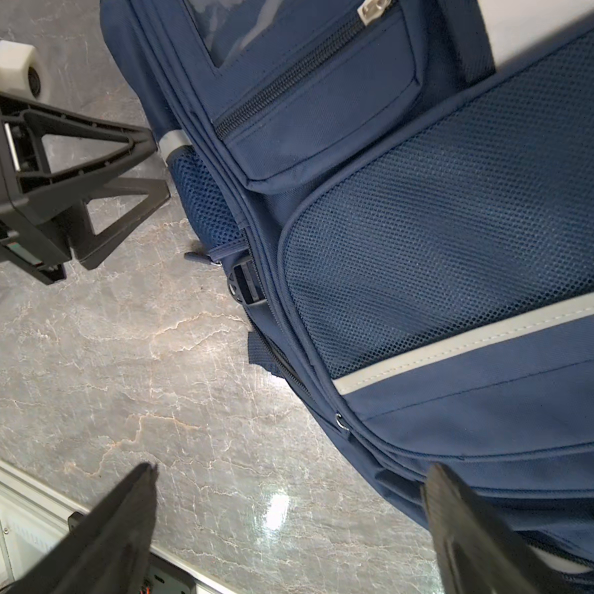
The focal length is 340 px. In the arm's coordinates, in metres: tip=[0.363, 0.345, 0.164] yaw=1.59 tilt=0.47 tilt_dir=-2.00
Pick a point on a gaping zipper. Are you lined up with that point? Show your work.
Gaping zipper: pixel (261, 96)
Going straight down, the gripper lands at: (361, 347)
Error right in the picture ≈ -0.058 m
Error up in the picture ≈ 0.119 m
Picture right, in the arm's axes = (cos(yaw), sin(yaw)) = (cos(1.59), sin(1.59)) = (-0.019, 1.000)
Picture up, in the arm's axes = (-sin(yaw), cos(yaw)) = (-1.000, -0.019)
Move = error right × picture right + error up × picture up = -0.058 × (-0.019, 1.000) + 0.119 × (-1.000, -0.019) = (-0.118, -0.060) m
Goal = tip + move = (0.363, 0.345) + (-0.118, -0.060) = (0.245, 0.285) m
Length of the move = √((-0.118)² + (-0.060)²) = 0.132 m
Lined up (within 0.02 m)? 0.132 ≥ 0.02, so no
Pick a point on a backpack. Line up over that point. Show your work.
Backpack: pixel (471, 207)
Going straight down, the gripper lands at: (361, 347)
Error right in the picture ≈ 0.042 m
Error up in the picture ≈ 0.070 m
Picture right, in the arm's axes = (cos(yaw), sin(yaw)) = (cos(1.59), sin(1.59)) = (-0.019, 1.000)
Picture up, in the arm's axes = (-sin(yaw), cos(yaw)) = (-1.000, -0.019)
Move = error right × picture right + error up × picture up = 0.042 × (-0.019, 1.000) + 0.070 × (-1.000, -0.019) = (-0.071, 0.041) m
Goal = tip + move = (0.363, 0.345) + (-0.071, 0.041) = (0.292, 0.386) m
Length of the move = √((-0.071)² + 0.041²) = 0.082 m
Already lined up (within 0.02 m)? 0.082 ≥ 0.02, so no
